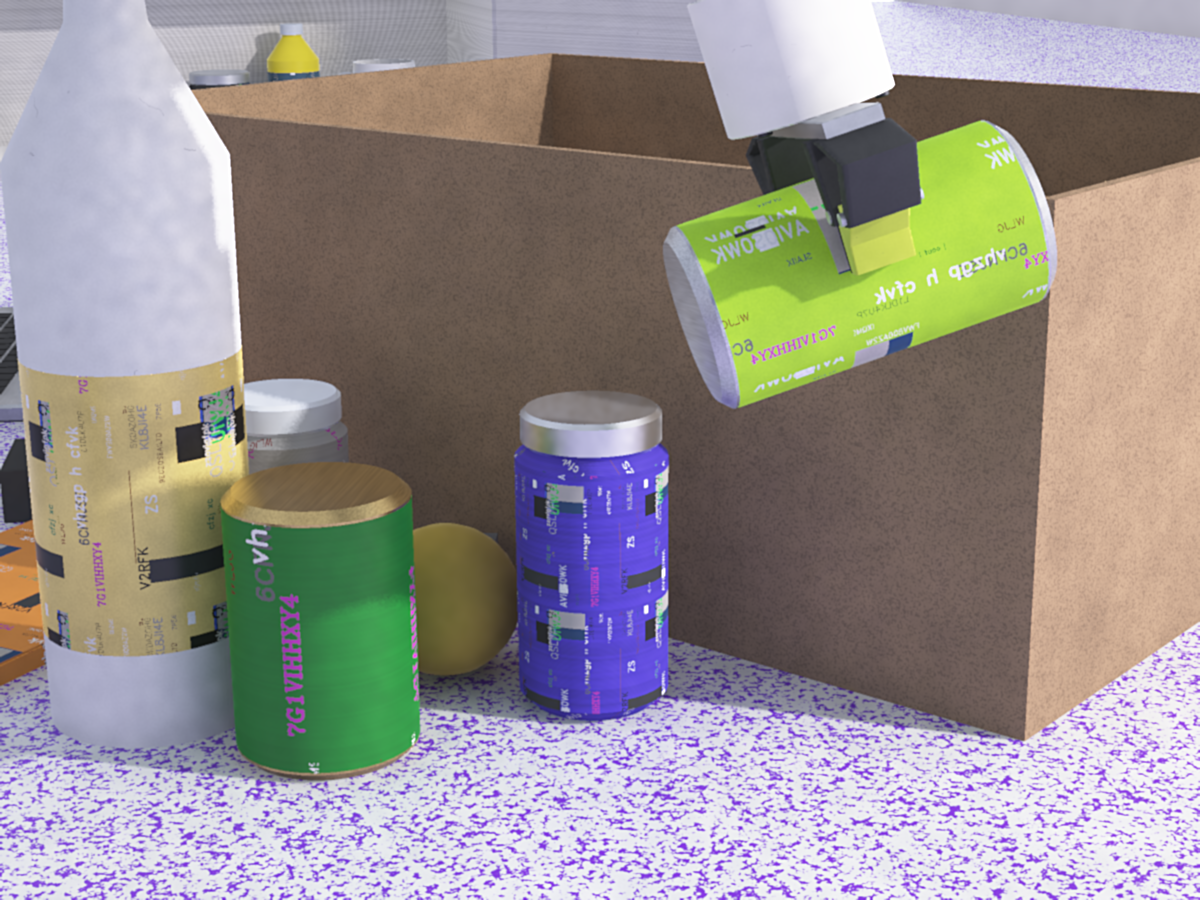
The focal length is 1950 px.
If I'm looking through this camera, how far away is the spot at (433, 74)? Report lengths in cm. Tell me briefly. Somewhere near 129.7 centimeters.
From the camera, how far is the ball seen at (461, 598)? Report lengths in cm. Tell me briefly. Roughly 82.4 centimeters from the viewpoint.
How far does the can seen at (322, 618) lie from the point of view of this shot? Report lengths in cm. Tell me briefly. 73.7 centimeters or so.
